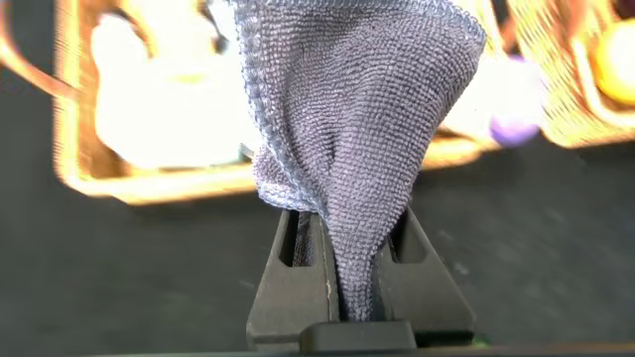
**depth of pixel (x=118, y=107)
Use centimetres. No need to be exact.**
29 centimetres.

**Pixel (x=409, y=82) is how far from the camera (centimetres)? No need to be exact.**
9 centimetres.

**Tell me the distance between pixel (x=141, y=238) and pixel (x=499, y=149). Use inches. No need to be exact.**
16 inches.

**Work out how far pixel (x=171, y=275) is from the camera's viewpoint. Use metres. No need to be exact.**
0.32 metres.

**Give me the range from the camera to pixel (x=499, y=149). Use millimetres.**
351 millimetres.

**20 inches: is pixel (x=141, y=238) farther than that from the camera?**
No.

